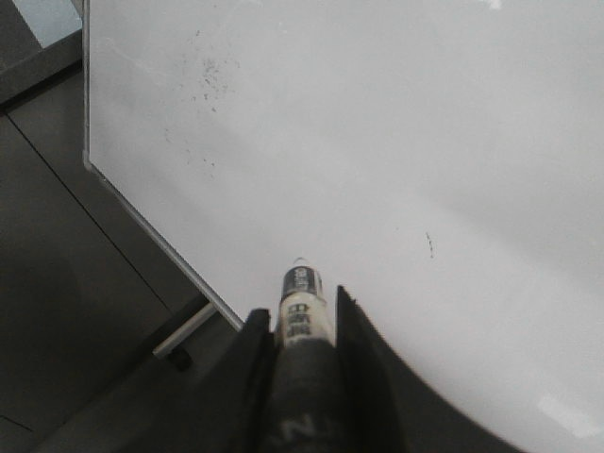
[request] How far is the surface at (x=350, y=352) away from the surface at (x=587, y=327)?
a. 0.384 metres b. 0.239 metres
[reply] b. 0.239 metres
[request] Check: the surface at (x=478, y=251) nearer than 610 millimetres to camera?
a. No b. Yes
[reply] b. Yes
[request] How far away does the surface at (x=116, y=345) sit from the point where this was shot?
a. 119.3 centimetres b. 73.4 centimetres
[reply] a. 119.3 centimetres
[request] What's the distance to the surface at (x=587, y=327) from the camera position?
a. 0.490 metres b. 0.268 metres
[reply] b. 0.268 metres
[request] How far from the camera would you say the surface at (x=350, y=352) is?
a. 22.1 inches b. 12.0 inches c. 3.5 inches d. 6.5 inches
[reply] c. 3.5 inches
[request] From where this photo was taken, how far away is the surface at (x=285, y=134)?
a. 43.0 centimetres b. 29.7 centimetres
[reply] a. 43.0 centimetres
